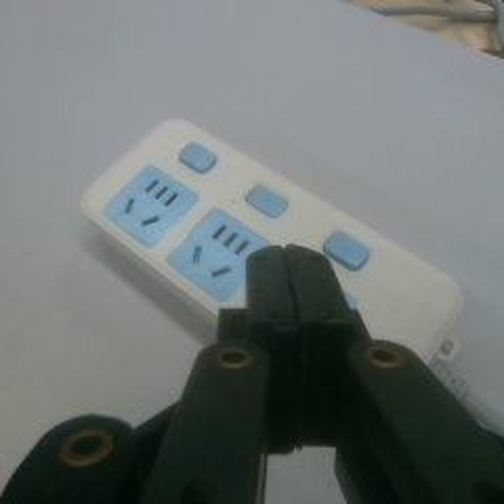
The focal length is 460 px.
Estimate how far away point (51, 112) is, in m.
0.287
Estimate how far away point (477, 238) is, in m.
0.233
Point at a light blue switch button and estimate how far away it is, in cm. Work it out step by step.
Pixel: (347, 248)
Edge pixels: (327, 239), (367, 262)
Size in the image = sqrt((367 - 327)^2 + (262 - 239)^2) = 46 px
Physical size ≈ 1.9 cm
Depth = focal length * physical size / size in the image = 460 * 1.9 / 46 = 19.0 cm
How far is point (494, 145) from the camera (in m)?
0.264
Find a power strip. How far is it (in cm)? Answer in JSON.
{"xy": [190, 204], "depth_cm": 20.8}
